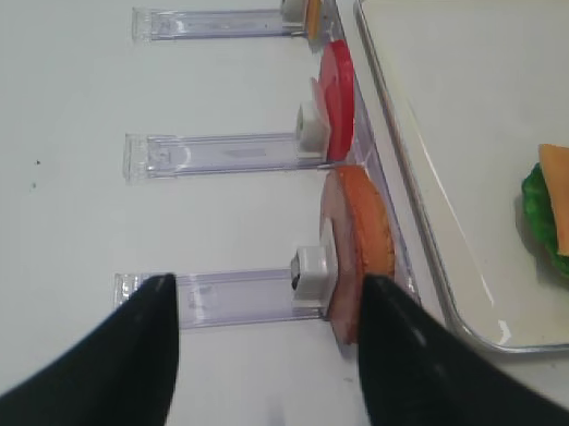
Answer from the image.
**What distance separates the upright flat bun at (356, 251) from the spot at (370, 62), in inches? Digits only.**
9.5

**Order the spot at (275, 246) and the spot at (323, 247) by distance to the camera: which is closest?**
spot at (323, 247)

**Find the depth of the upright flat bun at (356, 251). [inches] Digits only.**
10.5

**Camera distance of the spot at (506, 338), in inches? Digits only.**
12.9

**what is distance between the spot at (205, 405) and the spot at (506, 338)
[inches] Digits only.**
7.0

